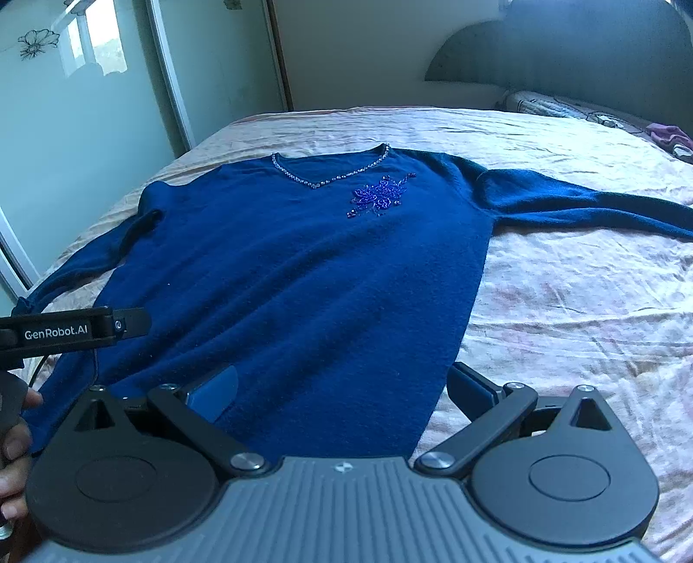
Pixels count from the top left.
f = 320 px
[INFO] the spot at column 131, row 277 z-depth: 28.7 centimeters
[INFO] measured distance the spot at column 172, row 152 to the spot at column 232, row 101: 38.7 centimeters
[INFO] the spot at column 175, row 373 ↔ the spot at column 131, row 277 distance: 16.8 centimeters
